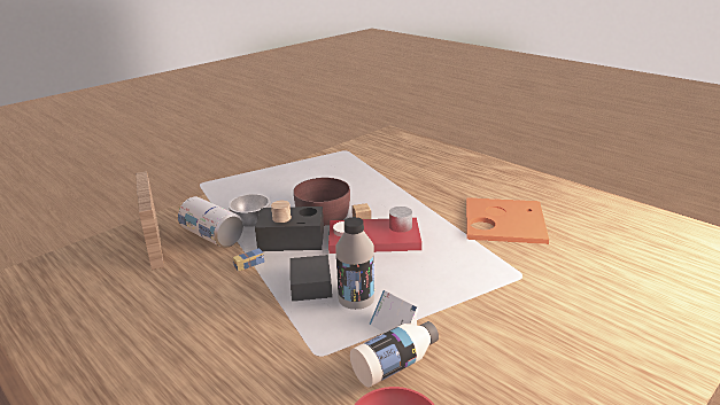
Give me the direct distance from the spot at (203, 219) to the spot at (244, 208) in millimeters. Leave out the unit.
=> 129
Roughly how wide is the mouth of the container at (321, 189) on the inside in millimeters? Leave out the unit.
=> 110
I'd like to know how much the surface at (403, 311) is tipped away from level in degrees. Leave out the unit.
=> 53
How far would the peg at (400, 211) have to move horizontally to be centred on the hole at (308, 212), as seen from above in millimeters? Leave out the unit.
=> 174
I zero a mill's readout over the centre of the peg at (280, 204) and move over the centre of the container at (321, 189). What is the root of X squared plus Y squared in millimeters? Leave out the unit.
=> 127
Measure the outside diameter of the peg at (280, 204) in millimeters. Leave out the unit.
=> 34
